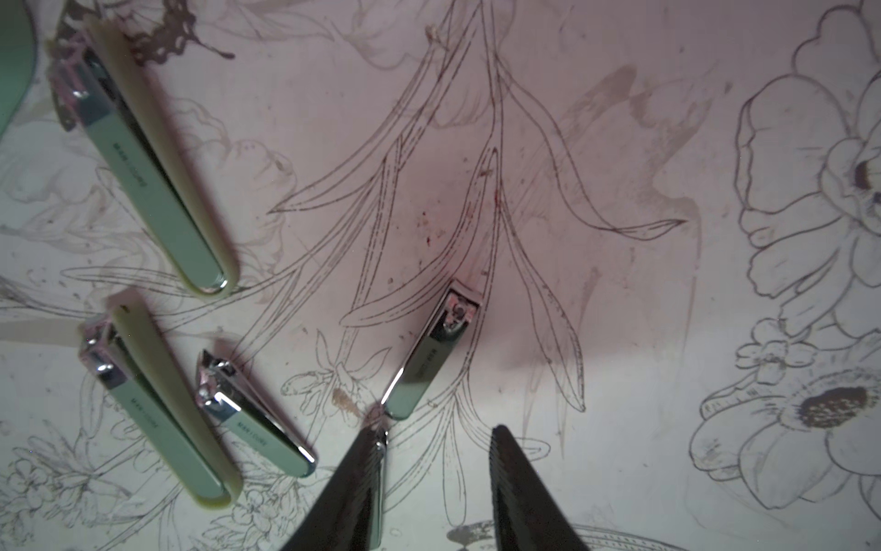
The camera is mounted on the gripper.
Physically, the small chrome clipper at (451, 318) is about 0.06 m in length.
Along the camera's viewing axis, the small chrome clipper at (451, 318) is 0.11 m out.
